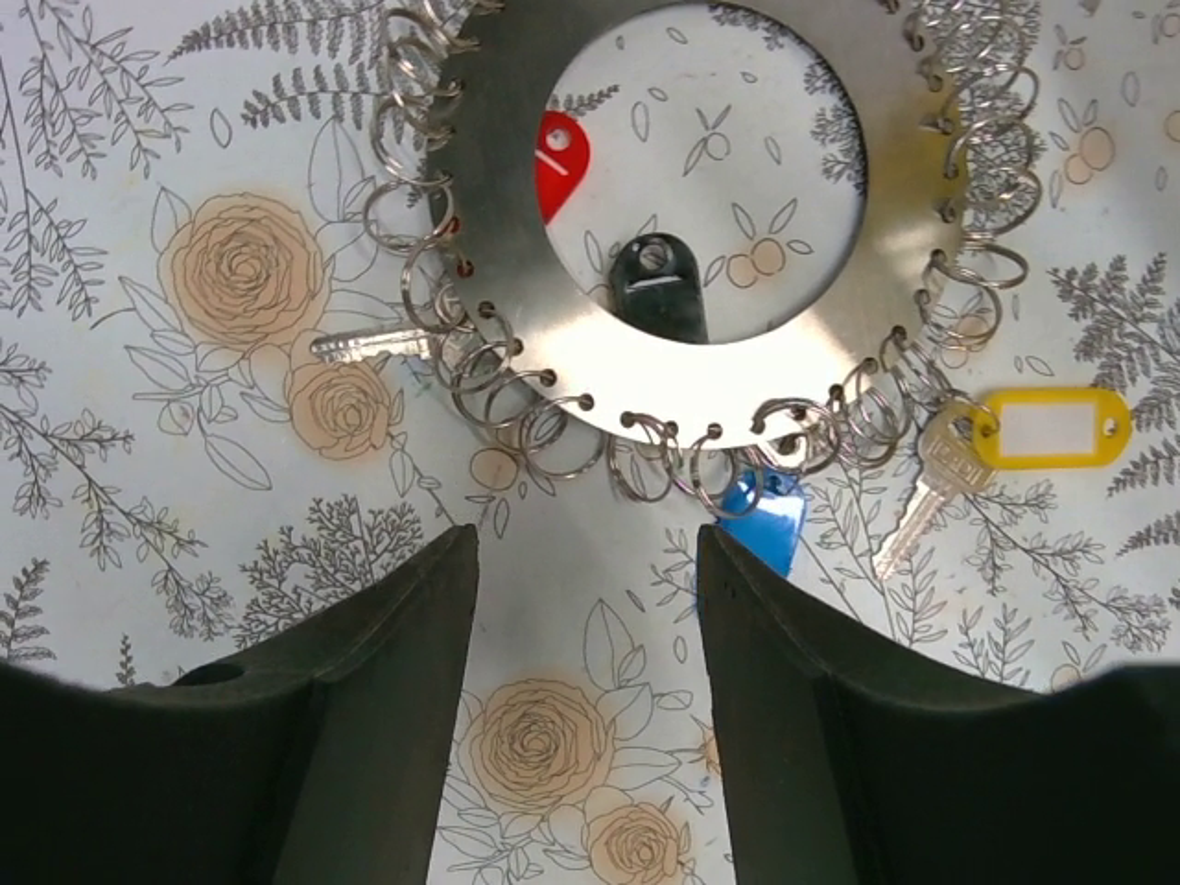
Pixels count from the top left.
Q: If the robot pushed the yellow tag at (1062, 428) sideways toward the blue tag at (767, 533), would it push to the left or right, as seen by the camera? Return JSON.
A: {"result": "left"}
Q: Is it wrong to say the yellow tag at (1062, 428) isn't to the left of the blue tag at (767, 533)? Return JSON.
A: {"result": "no"}
